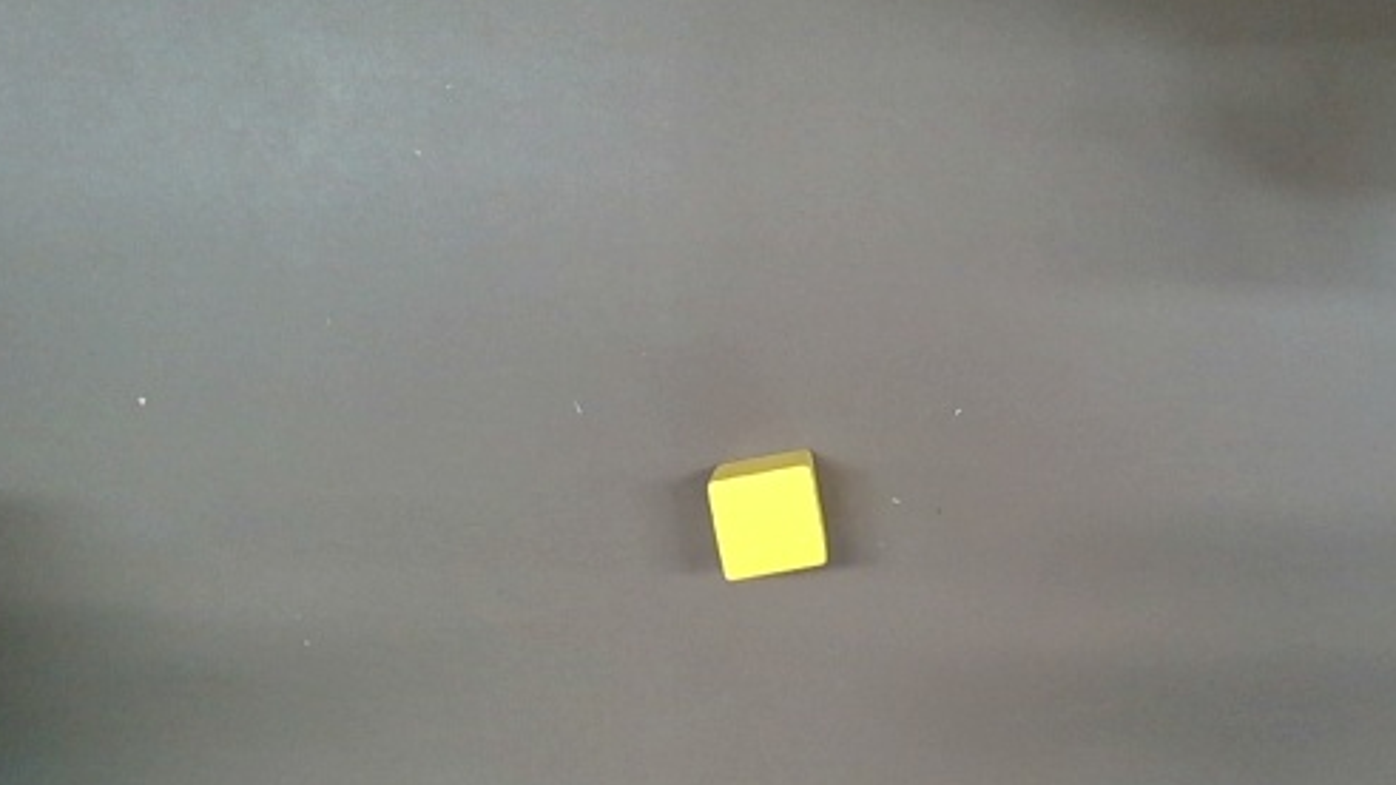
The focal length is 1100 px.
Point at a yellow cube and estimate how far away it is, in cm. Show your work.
Location: (766, 499)
Opposite edges: (758, 460), (778, 572)
Span in the image = sqrt((778 - 758)^2 + (572 - 460)^2) = 114 px
Physical span: about 5.4 cm
Distance from the camera = focal length * physical span / span in the image = 1100 * 5.4 / 114 = 52.1 cm
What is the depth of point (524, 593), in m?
0.577
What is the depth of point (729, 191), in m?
0.534
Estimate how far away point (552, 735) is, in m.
0.594
